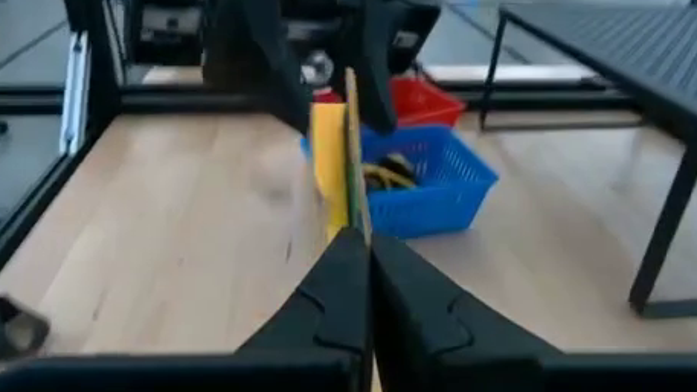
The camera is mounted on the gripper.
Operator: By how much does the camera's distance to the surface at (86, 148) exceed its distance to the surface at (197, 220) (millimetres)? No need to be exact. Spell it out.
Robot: One hundred fourteen millimetres
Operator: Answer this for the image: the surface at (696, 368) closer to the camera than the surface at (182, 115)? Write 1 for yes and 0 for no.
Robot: 1
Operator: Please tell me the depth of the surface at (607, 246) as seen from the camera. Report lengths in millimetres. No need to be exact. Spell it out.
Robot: Four hundred forty-five millimetres
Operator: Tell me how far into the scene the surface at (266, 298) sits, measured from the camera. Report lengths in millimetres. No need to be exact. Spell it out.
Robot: Three hundred seventy-five millimetres
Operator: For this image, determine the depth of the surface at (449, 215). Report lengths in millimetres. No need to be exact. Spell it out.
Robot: Four hundred thirty-five millimetres
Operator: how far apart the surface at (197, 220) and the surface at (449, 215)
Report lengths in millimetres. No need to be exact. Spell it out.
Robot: Two hundred twenty-seven millimetres
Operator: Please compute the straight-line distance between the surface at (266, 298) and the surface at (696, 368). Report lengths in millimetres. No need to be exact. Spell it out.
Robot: Three hundred fifty-five millimetres
